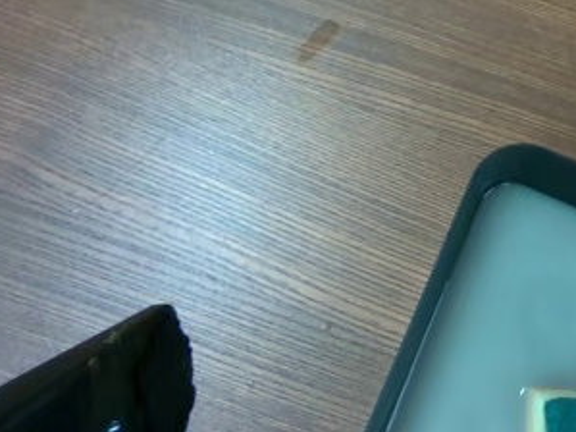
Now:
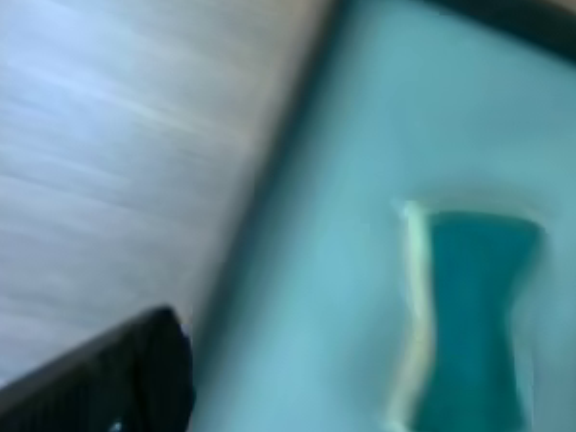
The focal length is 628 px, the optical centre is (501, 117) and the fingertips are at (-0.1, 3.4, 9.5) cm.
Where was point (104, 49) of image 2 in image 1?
[276, 232]
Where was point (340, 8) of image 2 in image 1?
[473, 204]
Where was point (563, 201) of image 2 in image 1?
out of view
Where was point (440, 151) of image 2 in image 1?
[559, 337]
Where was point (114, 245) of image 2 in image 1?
[270, 411]
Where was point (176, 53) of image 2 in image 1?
[339, 240]
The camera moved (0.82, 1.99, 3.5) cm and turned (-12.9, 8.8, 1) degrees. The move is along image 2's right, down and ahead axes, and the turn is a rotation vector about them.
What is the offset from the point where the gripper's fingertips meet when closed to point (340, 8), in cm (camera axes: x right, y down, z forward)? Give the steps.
In image 1: (473, 204)
Lens distortion: small
With the camera's turn undone = (473, 204) rotated by (12.9, -8.8, -1) degrees = (375, 63)
Disparity in y = 63 − 8 = 55 px
Pixels from centre = 63 − 117 = -54 px
Depth = (focal length × move down − pixels from centre × move ahead) ÷ disparity = (628 × 1.99 − (-54) × 3.5) ÷ 55 = (1249.72 − (-189)) ÷ 55 = 1438.72 ÷ 55 = 26.2 cm
Right of the camera = (x − centre x) × depth ÷ focal length = (340 − 501) × 26.2 ÷ 628 = -6.7 cm
Down from the camera = (y − centre y) × depth ÷ focal length = (8 − 117) × 26.2 ÷ 628 = -4.5 cm
Offset = (right, down, depth) − fingertips = (-6.7, -4.5, 26.2) − (-0.1, 3.4, 9.5) = (-6.6, -7.9, 16.7) cm
Between the fingers? no
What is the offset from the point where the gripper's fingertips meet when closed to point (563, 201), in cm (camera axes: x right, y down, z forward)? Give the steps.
In image 1: out of view, so can't triangulate
Depth ≈ 28.8 cm
Right of the camera = (x − centre x) × depth ÷ focal length = (563 − 501) × 28.8 ÷ 628 = 2.8 cm
Down from the camera = (y − centre y) × depth ÷ focal length = (201 − 117) × 28.8 ÷ 628 = 3.9 cm
Offset = (right, down, depth) − fingertips = (2.8, 3.9, 28.8) − (-0.1, 3.4, 9.5) = (2.9, 0.5, 19.3) cm
Between the fingers? no
